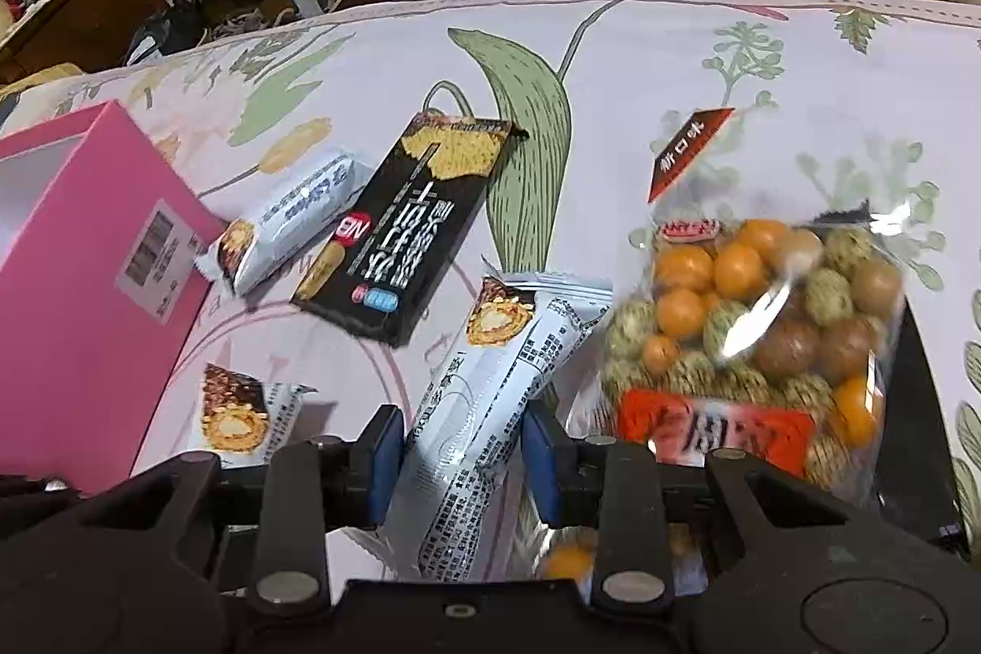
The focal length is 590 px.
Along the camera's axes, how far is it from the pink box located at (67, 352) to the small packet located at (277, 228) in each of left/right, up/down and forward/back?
8.3 centimeters right / 5.6 centimeters up / 5.5 centimeters forward
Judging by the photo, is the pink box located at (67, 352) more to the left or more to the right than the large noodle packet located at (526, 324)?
Left
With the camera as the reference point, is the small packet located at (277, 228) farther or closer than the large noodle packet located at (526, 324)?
Farther
